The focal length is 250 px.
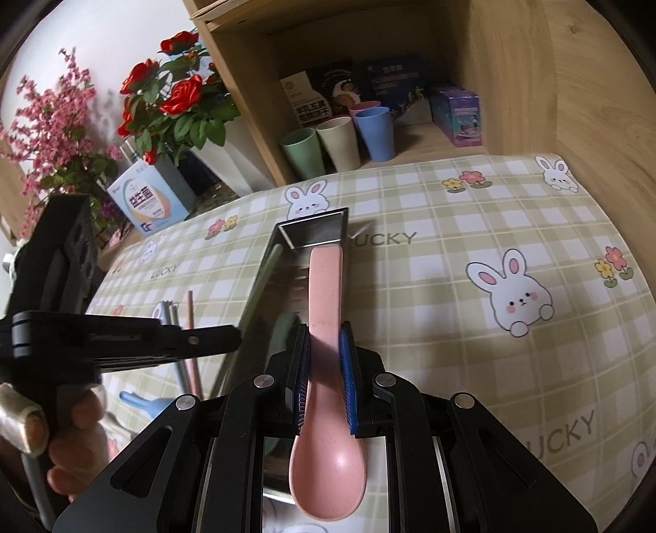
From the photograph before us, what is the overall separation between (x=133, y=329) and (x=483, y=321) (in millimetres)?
244

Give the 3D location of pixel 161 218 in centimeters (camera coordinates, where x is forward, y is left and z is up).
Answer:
(66.5, 50.8, 17.0)

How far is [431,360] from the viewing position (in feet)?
0.605

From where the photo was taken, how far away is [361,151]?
48.2cm

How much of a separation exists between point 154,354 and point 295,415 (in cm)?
7.4

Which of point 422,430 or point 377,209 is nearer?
point 422,430

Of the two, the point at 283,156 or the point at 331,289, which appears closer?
the point at 331,289

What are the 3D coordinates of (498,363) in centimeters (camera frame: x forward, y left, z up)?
(15.9, -14.1, -7.3)

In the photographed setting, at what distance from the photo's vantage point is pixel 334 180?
16.12 inches

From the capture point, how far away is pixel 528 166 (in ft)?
0.942

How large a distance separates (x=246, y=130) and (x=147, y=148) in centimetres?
18.6

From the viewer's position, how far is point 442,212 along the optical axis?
288 mm

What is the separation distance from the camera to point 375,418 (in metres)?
0.064

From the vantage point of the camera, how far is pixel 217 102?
33.2 centimetres

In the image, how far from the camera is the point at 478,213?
268mm

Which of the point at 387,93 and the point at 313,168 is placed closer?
the point at 313,168

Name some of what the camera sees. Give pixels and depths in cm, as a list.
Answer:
- green cup (299, 150): 42.1 cm
- cream cup (338, 140): 42.6 cm
- pink spoon (326, 463): 9.3 cm
- light blue box (146, 203): 61.9 cm
- blue cup (375, 131): 41.7 cm

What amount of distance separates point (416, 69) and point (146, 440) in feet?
2.402
